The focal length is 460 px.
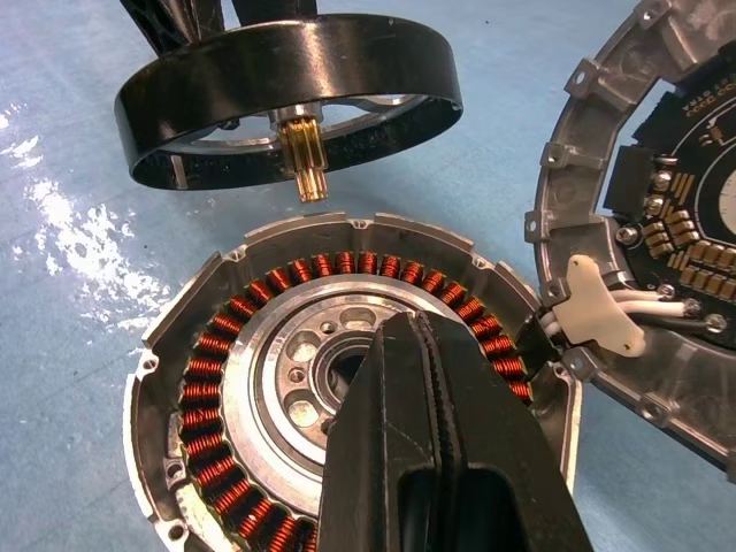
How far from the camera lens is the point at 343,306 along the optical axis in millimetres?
110

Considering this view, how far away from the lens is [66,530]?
0.341 feet

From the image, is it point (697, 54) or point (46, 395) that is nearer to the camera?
point (697, 54)

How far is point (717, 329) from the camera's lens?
78mm

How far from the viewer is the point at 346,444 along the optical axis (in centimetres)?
6.7

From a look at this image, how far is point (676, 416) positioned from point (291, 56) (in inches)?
3.61

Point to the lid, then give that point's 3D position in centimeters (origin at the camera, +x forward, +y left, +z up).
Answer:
(679, 230), at (8.3, -5.8, 0.9)

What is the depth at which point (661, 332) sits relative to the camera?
83 mm

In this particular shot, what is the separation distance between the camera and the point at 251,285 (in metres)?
0.115

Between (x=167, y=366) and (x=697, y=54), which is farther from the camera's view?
(x=167, y=366)

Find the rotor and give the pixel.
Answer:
(289, 86)

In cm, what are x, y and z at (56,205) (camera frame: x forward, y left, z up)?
(17.6, 12.1, 2.9)

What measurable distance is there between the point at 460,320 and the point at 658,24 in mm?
71

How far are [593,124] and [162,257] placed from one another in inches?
5.43

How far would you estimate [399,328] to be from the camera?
9.3 cm

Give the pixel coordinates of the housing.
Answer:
[231,368]

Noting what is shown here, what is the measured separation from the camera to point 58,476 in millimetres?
111

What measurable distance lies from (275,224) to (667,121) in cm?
8.9

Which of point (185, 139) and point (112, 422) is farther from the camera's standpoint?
point (112, 422)

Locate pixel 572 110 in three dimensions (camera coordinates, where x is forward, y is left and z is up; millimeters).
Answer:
(100, -46, 37)
